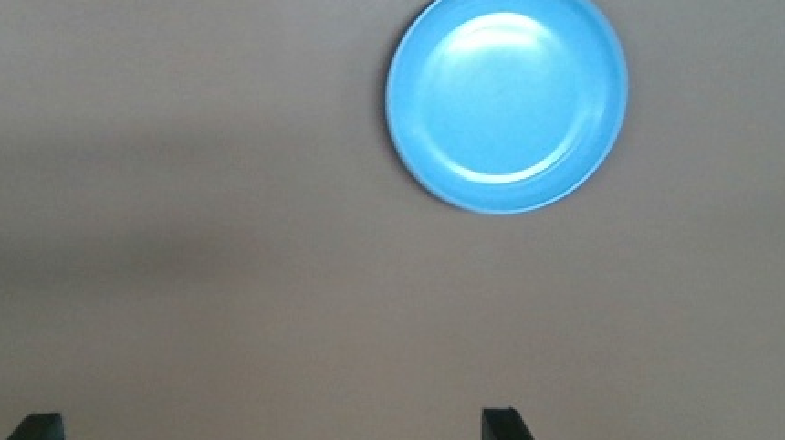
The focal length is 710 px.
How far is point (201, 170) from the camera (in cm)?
60.6
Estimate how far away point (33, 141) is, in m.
0.598
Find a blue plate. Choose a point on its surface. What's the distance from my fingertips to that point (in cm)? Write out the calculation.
Where the fingertips would meet: at (274, 420), depth ≈ 16.4 cm
Blue plate: at (510, 94), depth ≈ 59.7 cm
Ahead = object depth - fingertip depth = 59.7 - 16.4 = 43.3 cm
Right of the fingertips ≈ 17.0 cm
Down from the fingertips ≈ -11.8 cm
Straight-line distance = sqrt(ahead^2 + right^2 + down^2) = sqrt(43.3^2 + 17.0^2 + (-11.8)^2) = 48.0 cm
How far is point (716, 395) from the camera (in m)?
0.656
